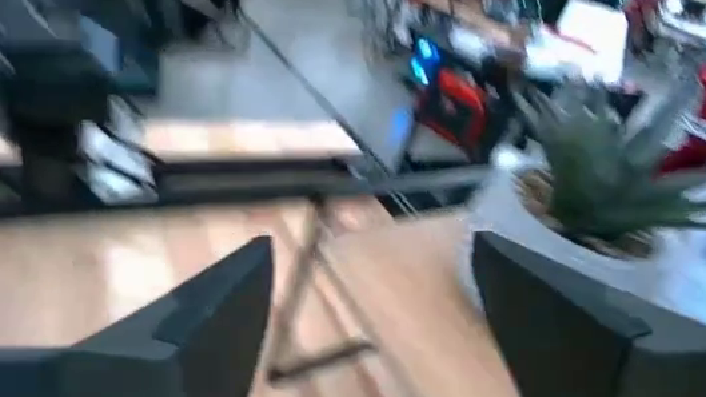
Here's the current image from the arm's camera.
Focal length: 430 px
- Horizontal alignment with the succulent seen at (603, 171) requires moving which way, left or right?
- Right
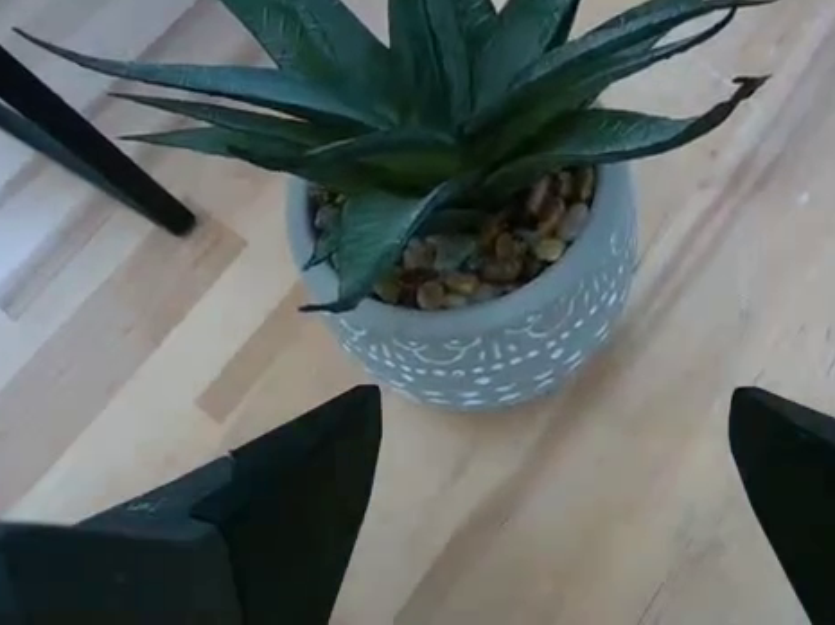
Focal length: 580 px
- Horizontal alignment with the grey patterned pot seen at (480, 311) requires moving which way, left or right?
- Left
